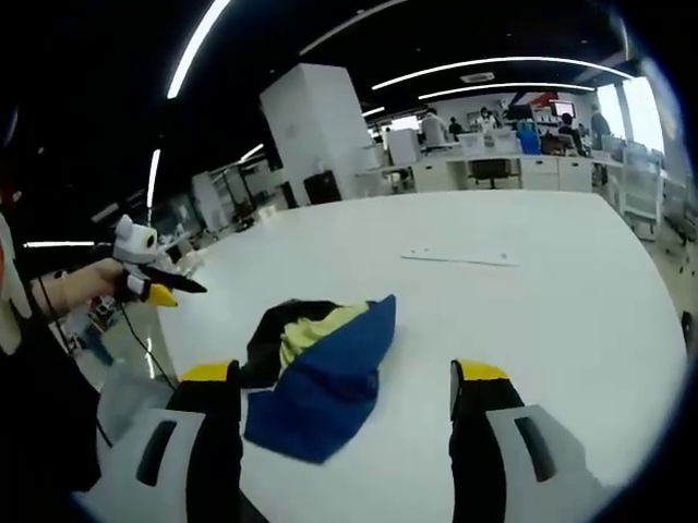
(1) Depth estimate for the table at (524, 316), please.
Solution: 0.3 m
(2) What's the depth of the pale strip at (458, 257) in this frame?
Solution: 0.5 m
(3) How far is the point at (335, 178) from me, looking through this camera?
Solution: 2.9 m
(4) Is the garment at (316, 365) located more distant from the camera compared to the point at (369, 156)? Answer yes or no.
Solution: No
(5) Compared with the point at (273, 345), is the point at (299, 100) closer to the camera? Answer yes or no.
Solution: No
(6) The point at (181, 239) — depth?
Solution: 4.7 m
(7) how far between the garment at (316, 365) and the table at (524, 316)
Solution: 0.3 m
